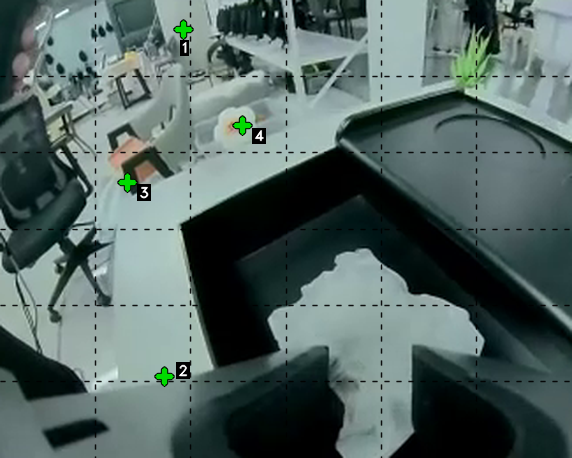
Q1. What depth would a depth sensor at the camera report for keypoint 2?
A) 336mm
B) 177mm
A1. B

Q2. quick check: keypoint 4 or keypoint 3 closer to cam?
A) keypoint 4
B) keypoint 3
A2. B

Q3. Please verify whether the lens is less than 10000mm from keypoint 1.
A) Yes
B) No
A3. A

